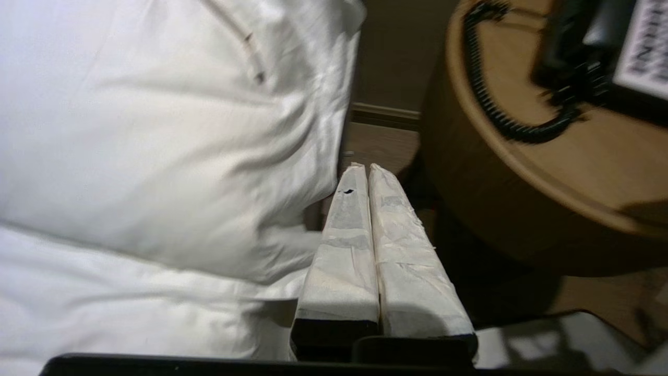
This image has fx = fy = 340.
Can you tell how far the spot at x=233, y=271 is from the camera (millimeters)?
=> Around 289 millimeters.
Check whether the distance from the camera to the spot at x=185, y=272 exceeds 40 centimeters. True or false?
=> False
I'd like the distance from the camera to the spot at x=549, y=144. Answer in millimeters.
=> The depth is 330 millimeters.
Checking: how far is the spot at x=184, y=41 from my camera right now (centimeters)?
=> Roughly 28.4 centimeters.
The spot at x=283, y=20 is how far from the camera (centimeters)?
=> The camera is 32.2 centimeters from the spot at x=283, y=20.
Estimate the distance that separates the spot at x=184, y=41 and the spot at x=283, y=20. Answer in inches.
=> Somewhere around 3.7 inches.
